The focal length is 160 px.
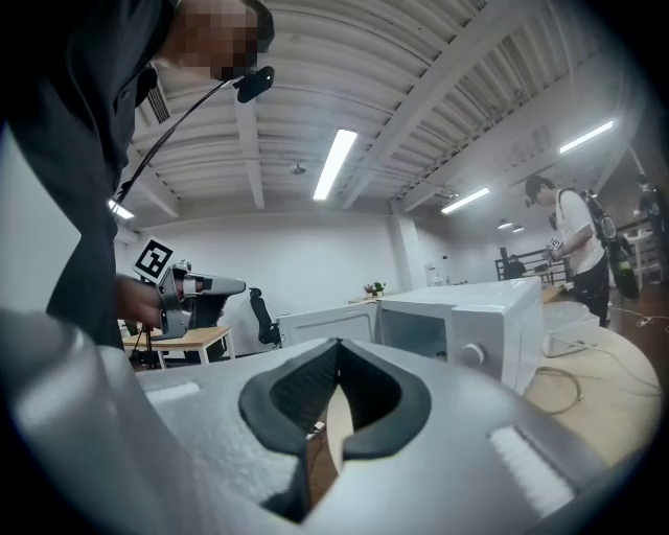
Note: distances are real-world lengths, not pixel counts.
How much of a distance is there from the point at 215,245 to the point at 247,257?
64.3 cm

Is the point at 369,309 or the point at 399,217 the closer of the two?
the point at 369,309

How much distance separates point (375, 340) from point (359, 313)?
119 millimetres

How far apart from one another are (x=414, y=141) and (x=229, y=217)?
3.324m

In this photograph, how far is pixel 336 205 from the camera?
10.541 ft

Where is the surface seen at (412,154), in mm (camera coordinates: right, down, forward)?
(1181, -1768, 2096)

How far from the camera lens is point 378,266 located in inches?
130.97

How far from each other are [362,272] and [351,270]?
232mm

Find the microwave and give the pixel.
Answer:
(460, 335)

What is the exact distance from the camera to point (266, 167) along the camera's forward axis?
204.6 cm

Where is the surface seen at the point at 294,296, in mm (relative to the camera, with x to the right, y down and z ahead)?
(-776, 557, 2704)

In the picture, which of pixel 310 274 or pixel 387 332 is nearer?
pixel 387 332

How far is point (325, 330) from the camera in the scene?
1.603 ft

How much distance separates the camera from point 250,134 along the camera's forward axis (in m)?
1.218

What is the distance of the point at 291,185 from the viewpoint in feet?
8.523

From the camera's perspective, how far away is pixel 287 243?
9.215 feet

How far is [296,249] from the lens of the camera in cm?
284.4
